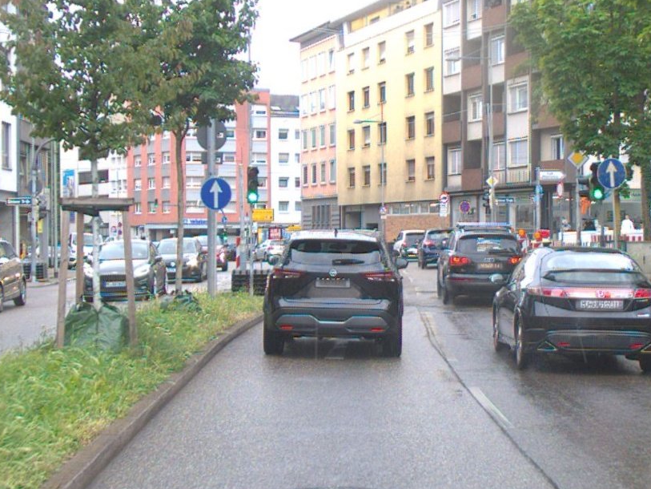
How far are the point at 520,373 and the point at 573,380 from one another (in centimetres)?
60

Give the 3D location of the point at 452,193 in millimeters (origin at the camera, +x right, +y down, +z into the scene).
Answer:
(7310, -2765, 74056)

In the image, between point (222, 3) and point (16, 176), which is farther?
point (16, 176)

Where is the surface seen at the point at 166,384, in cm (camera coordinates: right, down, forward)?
(-151, 127, 1239)

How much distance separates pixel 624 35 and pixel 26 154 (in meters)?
37.3

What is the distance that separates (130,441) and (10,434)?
197 centimetres

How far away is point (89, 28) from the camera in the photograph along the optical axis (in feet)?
43.8

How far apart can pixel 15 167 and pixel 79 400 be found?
48574 millimetres

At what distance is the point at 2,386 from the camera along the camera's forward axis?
9.64 meters

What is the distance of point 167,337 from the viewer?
14.2 meters

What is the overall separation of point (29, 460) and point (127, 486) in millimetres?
651

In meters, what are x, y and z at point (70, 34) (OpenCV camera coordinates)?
(-2.63, -2.06, 13.42)

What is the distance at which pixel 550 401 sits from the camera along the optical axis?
489 inches

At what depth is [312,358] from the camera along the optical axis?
54.5 ft

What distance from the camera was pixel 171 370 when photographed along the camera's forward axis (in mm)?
13345

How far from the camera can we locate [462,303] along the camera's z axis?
97.6ft

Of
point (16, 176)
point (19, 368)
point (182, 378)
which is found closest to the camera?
point (19, 368)

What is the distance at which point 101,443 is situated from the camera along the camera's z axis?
8.73m

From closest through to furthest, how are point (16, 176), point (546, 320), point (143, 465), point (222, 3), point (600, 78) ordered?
point (143, 465)
point (546, 320)
point (222, 3)
point (600, 78)
point (16, 176)

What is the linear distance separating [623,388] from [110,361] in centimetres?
535

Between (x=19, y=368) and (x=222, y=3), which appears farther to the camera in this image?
(x=222, y=3)

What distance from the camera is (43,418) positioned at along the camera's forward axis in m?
9.14
